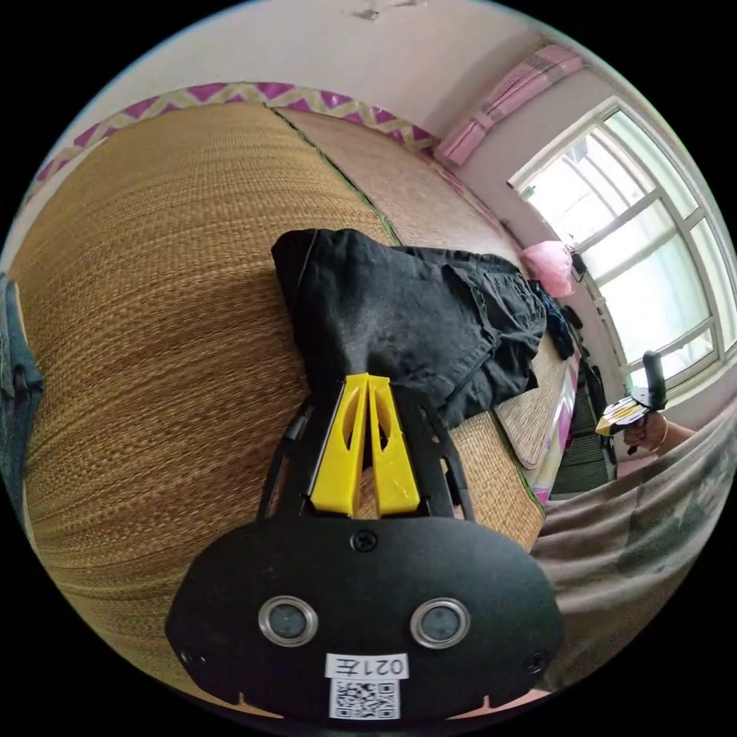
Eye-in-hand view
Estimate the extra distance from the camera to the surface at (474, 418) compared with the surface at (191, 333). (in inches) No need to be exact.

5 inches

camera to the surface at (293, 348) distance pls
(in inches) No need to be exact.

8 inches

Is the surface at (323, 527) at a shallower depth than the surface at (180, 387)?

yes

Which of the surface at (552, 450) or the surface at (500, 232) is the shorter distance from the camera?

the surface at (552, 450)

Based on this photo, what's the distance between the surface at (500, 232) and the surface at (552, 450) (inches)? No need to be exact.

52 inches

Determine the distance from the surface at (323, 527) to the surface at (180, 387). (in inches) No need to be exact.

7 inches

